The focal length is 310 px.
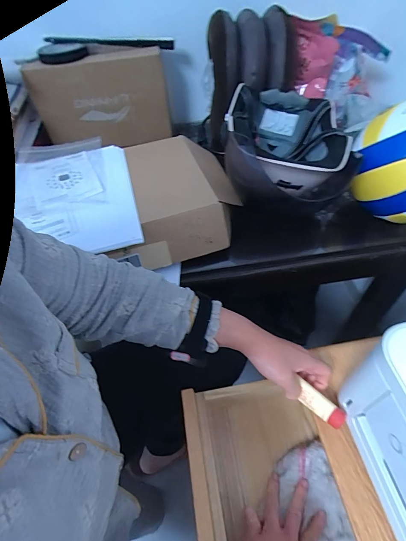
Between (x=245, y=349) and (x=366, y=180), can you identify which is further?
(x=366, y=180)

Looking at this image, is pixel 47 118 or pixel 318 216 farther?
pixel 47 118

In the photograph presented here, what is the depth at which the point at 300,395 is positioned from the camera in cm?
42.4

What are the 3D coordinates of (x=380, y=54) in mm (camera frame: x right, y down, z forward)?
(385, -470, 673)

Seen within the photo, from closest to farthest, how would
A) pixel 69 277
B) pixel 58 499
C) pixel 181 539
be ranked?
pixel 58 499 → pixel 69 277 → pixel 181 539

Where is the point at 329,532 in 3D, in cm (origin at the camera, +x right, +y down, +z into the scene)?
(17.4, 36.1, 42.7)

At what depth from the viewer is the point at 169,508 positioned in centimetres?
75.5

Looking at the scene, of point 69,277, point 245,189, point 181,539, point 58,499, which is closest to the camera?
point 58,499

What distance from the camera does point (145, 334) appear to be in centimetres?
37.6

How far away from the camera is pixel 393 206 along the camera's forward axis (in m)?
0.524

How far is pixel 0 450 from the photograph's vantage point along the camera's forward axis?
202mm

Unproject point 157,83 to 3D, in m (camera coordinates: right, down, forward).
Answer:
(-0.110, -0.453, 0.751)

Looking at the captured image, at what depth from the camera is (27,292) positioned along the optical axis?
0.250 metres

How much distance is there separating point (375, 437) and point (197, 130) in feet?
2.605

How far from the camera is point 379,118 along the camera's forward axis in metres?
0.530

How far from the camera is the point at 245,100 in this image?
23.33 inches

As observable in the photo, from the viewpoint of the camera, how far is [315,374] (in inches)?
17.49

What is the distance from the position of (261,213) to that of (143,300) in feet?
1.094

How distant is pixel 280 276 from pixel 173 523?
64.7 cm

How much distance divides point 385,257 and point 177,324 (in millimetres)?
447

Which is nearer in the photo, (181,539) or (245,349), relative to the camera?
(245,349)

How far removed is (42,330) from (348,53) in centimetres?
86.3

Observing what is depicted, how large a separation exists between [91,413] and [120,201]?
36.3 centimetres
